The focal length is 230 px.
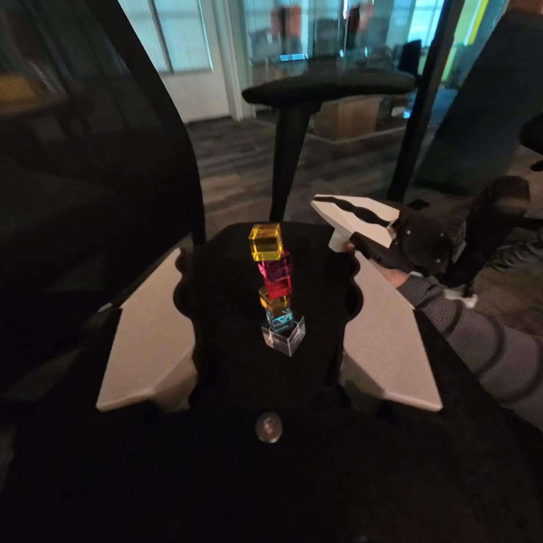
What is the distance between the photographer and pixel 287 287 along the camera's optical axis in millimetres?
231

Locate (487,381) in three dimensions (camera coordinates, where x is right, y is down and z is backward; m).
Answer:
(0.244, 0.124, -0.257)

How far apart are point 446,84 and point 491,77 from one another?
2.492m

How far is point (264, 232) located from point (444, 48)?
4.010 ft

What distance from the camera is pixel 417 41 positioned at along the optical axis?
3792 millimetres

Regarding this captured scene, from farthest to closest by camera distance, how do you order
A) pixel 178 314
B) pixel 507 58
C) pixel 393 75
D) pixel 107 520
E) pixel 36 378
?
pixel 507 58
pixel 36 378
pixel 393 75
pixel 178 314
pixel 107 520

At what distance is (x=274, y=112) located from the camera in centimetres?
459.1

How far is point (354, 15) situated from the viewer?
403.7cm

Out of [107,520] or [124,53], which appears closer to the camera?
[107,520]

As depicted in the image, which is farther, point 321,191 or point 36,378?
point 321,191

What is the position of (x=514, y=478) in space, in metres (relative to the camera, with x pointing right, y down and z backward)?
(0.049, 0.042, -0.046)

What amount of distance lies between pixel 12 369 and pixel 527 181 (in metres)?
0.581

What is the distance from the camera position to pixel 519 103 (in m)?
1.231

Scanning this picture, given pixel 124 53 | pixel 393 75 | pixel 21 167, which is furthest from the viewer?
pixel 124 53

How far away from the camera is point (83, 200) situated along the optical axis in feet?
0.980

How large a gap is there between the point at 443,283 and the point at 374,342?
249 mm

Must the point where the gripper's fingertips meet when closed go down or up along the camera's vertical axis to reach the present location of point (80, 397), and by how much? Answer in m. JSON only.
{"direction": "down", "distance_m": 0.048}

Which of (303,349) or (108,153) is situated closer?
(303,349)

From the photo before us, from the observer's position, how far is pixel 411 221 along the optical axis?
26.4cm

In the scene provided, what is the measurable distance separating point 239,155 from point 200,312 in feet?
8.817

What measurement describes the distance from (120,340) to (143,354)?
1.1cm

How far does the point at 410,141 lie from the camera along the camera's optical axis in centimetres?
105.3

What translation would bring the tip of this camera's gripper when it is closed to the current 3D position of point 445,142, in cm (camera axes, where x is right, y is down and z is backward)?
(105.8, -77.4, -123.8)

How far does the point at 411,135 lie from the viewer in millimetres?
1041

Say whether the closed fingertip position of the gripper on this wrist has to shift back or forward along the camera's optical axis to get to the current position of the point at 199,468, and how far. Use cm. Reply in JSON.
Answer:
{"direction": "back", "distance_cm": 10.8}

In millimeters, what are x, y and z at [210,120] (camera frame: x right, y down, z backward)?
(-1229, -3034, -4573)

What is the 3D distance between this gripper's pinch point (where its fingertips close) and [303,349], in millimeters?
178
